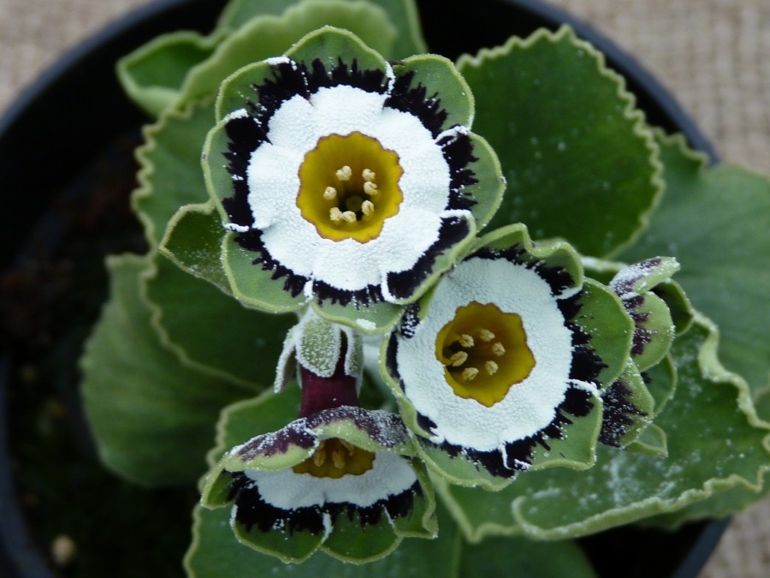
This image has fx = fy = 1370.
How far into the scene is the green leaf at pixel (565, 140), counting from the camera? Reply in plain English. The distance from the camera to the green leaf at pixel (565, 140) comes out to 14.7 centimeters.
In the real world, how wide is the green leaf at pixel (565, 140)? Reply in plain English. The estimated width of the green leaf at pixel (565, 140) is 2.5 centimeters.
